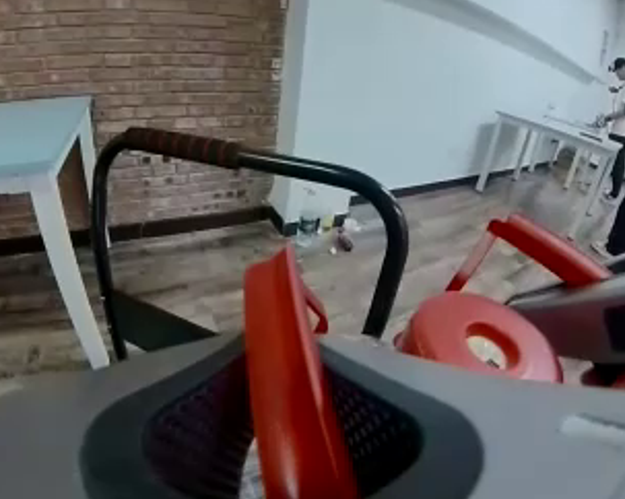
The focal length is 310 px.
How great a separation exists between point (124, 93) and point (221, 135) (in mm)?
492

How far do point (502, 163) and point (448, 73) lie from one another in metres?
1.563

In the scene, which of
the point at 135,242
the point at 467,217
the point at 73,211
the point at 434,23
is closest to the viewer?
the point at 73,211

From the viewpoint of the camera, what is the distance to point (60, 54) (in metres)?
0.799

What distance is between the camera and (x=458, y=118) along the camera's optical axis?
223.3cm

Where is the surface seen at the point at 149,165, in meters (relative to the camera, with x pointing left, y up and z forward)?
(0.752, 0.369, 1.266)

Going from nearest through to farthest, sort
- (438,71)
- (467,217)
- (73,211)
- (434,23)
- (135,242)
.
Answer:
(73,211) → (135,242) → (434,23) → (438,71) → (467,217)

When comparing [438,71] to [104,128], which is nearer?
[104,128]

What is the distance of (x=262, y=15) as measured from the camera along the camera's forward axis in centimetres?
112.6

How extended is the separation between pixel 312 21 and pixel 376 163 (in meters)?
1.086

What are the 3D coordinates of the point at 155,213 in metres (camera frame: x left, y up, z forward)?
(0.782, 0.161, 1.420)

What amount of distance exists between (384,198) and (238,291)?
41.07 inches

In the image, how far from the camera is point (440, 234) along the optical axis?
1.954 metres

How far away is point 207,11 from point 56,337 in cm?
143.4

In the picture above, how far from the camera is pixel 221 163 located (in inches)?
14.93

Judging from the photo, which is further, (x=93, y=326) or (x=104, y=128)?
(x=104, y=128)

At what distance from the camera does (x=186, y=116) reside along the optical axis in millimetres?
1226

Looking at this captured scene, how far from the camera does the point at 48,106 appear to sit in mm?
775

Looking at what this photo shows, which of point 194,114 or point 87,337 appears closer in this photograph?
point 87,337

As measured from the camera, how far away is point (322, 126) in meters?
1.415

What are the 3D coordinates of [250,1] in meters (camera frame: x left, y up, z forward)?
(0.247, 1.083, 1.059)

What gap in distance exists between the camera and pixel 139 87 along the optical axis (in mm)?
1044

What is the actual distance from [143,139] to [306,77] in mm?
1056
